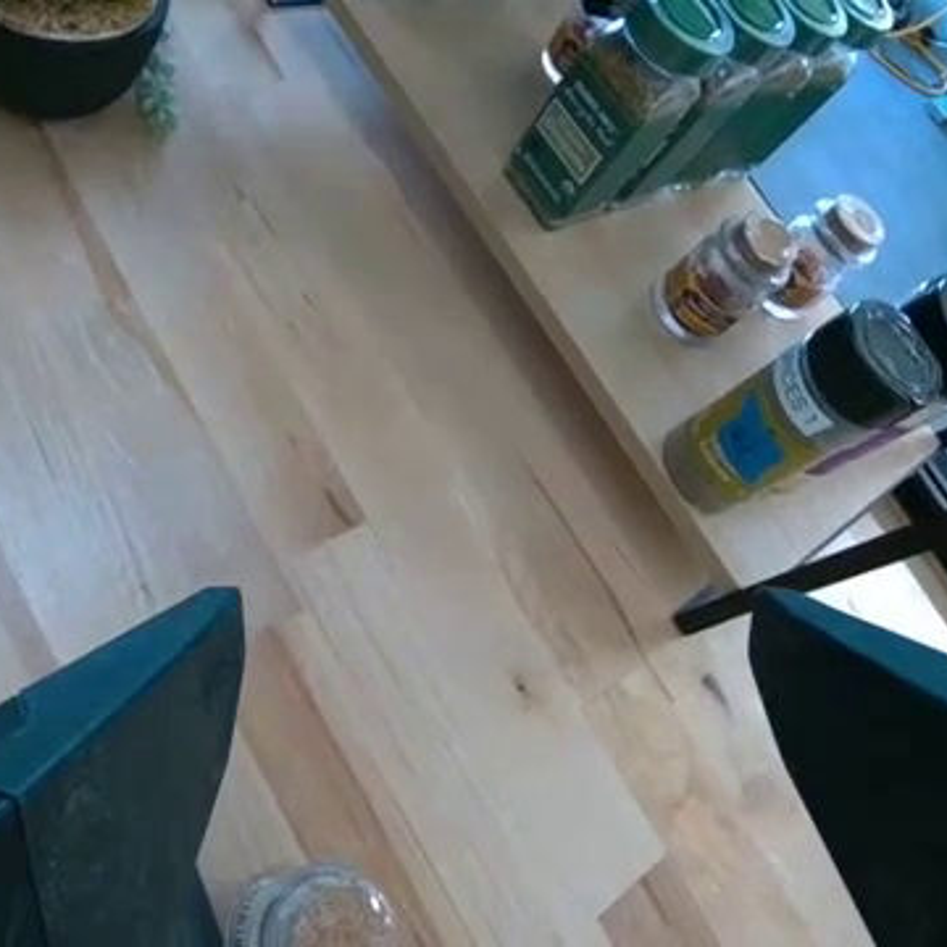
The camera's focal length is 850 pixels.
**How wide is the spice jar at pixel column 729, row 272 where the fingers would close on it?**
4.0 cm wide.

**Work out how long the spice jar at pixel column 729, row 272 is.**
It's 6.7 cm long.

